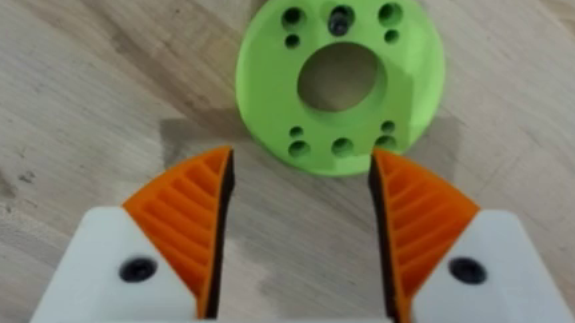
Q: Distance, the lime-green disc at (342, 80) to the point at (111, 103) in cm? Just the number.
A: 10.6
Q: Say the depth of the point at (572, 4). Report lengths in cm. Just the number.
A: 21.3
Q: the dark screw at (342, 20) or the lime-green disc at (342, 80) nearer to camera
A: dark screw
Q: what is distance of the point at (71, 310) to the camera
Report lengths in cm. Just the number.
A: 10.5
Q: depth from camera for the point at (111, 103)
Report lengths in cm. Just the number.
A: 22.2
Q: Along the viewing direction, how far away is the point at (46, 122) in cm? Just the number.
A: 22.5
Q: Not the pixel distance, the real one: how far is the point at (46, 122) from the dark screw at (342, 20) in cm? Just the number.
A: 14.3
